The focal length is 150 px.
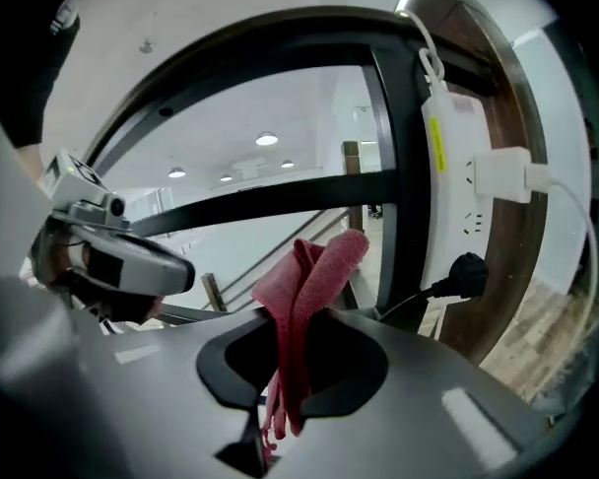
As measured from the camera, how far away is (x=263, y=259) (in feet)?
5.345

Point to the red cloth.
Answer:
(304,285)

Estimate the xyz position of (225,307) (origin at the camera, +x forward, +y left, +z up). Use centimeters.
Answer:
(196.5, 109.6, -100.5)

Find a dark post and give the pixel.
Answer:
[402, 175]

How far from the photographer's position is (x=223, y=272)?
71.48 inches

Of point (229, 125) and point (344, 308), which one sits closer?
point (344, 308)

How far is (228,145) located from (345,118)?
428.9 centimetres

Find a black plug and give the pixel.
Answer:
(466, 274)

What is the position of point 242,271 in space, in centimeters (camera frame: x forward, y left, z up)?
(176.0, 70.2, -40.0)

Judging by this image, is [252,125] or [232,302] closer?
[232,302]

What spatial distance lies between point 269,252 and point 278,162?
17.712ft

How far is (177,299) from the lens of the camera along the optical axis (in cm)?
214.1

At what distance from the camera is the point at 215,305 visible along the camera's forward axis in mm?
1860

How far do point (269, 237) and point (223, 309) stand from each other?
4.481 ft

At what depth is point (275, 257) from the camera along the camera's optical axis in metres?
1.622

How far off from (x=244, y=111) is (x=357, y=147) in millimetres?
3598

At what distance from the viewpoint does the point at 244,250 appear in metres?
1.682

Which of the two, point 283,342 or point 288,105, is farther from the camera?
point 288,105

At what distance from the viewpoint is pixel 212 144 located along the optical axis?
4.002 meters

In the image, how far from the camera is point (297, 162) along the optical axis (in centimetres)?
618.2
